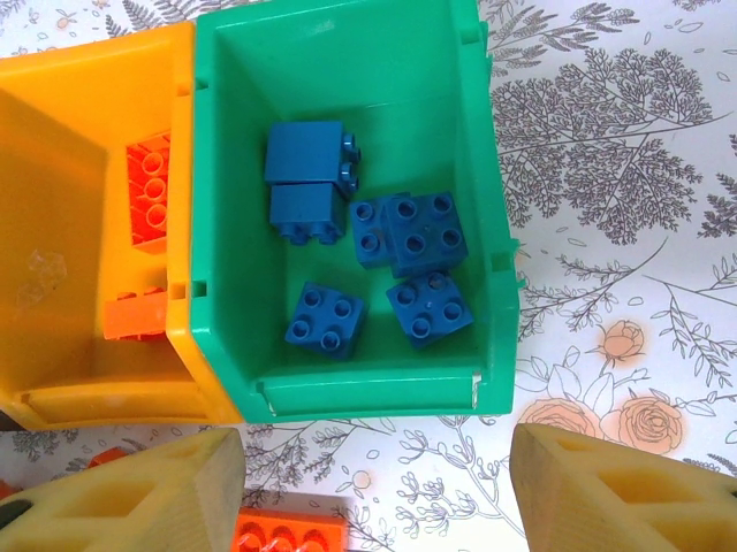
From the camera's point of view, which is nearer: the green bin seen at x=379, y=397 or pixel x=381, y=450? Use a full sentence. For the green bin seen at x=379, y=397 versus pixel x=381, y=450, closer to the camera is the green bin seen at x=379, y=397.
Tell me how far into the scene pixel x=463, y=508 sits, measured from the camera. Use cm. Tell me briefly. The distance from the camera to pixel x=463, y=508 is 21 centimeters.
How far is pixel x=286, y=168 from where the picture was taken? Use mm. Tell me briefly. From the lens, pixel x=286, y=168 is about 223 millimeters away.
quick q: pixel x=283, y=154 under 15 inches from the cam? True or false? True
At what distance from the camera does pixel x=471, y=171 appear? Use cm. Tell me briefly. The distance from the camera to pixel x=471, y=171 is 16 centimeters.
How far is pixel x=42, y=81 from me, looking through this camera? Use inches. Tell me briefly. Measured from the camera, pixel x=42, y=81 is 9 inches away.
